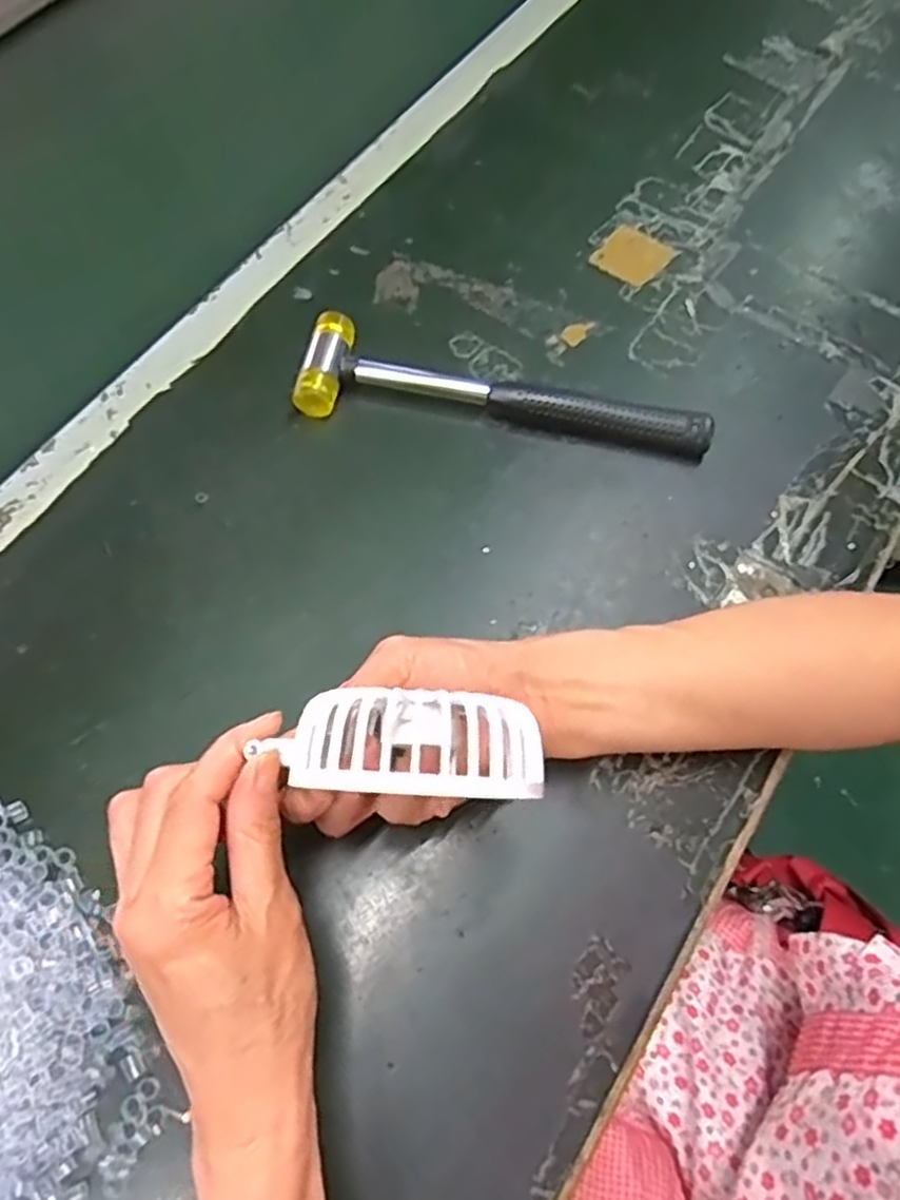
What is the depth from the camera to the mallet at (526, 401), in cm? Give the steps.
Edges: (305, 350), (702, 459)
Physical size across the view ≈ 24.4 cm
Size in the image = √((702 - 305)² + (459 - 350)²) = 412 px
Focal length ≈ 790 px
Distance = focal length × physical size / size in the image = 790 × 24.4 / 412 = 46.8 cm
